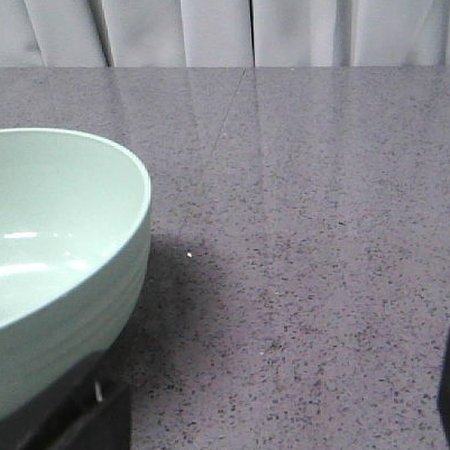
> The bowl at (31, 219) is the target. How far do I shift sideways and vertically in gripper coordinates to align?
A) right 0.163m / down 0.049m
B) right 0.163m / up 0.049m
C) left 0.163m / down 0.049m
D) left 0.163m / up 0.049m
C)
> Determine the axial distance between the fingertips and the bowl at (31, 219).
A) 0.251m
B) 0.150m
A)
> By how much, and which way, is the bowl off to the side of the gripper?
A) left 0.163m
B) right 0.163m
A)
